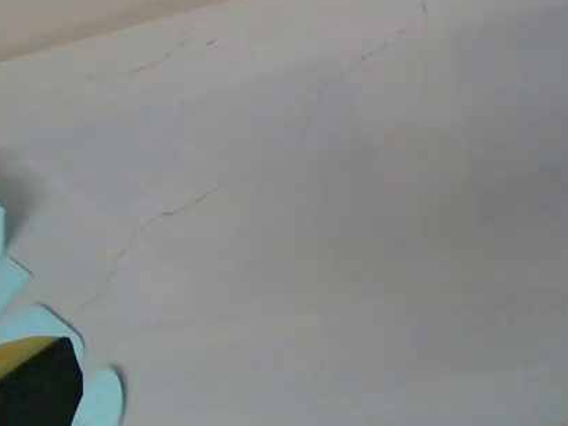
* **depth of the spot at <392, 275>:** 31.4 cm
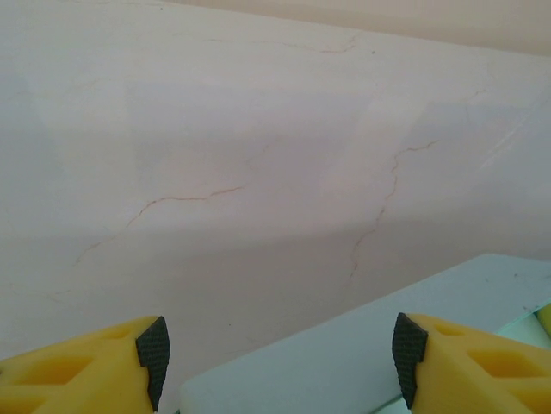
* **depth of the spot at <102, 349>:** 7.1 cm
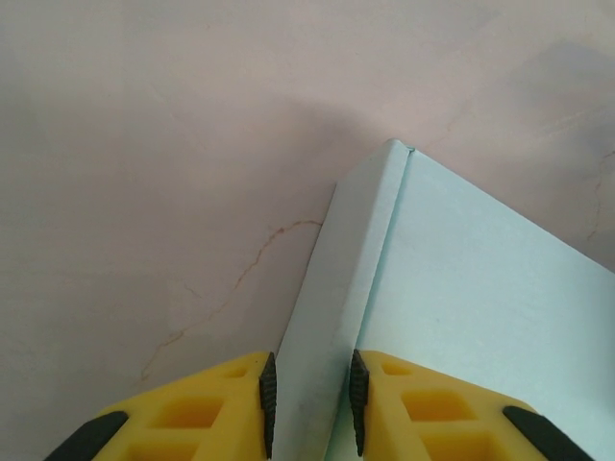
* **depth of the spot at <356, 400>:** 8.3 cm
